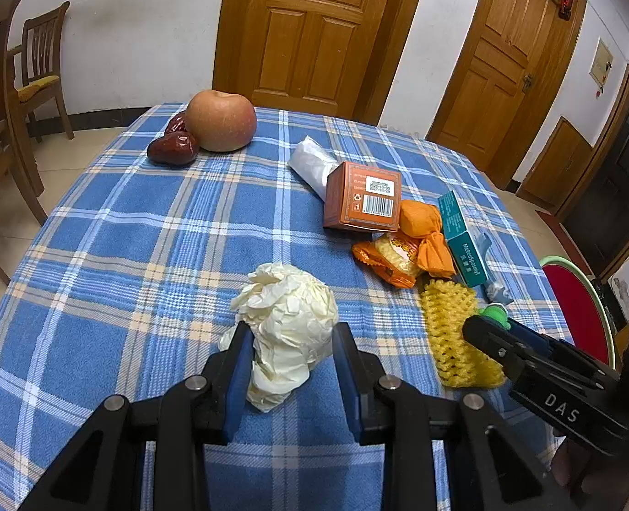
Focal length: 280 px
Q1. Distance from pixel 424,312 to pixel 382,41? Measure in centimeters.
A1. approx. 164.7 centimeters

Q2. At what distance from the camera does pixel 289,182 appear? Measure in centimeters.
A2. approx. 25.5 centimeters

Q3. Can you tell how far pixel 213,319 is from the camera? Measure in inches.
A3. approx. 6.0 inches

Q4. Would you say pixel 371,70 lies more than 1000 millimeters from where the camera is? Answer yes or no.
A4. yes

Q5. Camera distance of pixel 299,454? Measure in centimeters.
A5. approx. 11.2 centimeters

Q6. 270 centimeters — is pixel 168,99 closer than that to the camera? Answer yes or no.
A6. yes

